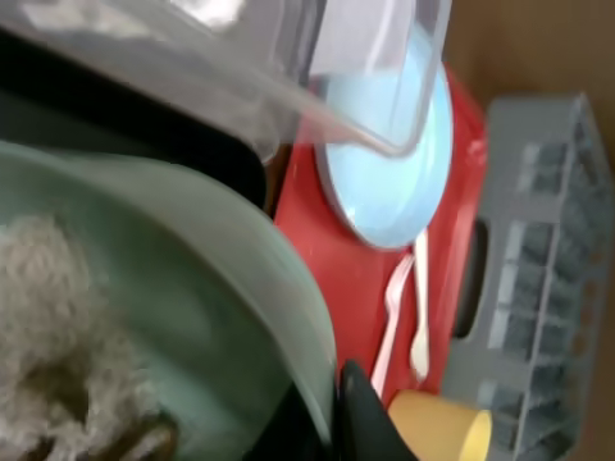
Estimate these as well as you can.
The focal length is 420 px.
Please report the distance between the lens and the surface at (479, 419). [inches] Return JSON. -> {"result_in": 14.3}
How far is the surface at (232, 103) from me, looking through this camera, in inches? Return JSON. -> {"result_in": 7.0}
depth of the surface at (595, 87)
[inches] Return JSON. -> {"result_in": 24.9}
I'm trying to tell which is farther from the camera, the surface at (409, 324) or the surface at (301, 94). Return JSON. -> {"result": "surface at (409, 324)"}
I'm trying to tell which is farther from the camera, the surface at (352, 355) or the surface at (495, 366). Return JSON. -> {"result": "surface at (495, 366)"}
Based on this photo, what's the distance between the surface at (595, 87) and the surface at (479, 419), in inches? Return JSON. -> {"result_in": 22.5}
